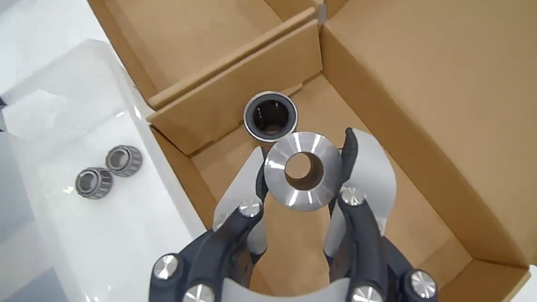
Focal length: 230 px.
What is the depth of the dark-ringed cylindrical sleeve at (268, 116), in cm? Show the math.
Physical size ≈ 5.1 cm
Endpoints: (246, 130), (292, 102)
Size in the image = √((292 - 246)² + (130 - 102)²) = 54 px
Distance = focal length · physical size / size in the image = 230 · 5.1 / 54 = 21.7 cm
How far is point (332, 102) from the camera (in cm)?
29.1
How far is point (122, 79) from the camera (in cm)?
19.7
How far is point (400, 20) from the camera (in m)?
0.210
